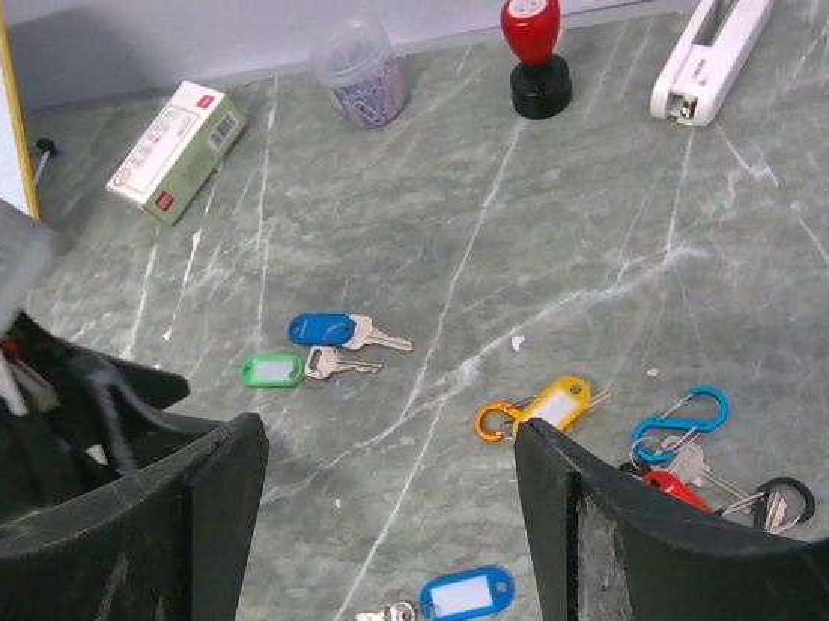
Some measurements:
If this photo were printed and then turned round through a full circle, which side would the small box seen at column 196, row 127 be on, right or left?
left
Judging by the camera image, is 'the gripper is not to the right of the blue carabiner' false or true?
true
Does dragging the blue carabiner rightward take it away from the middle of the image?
yes
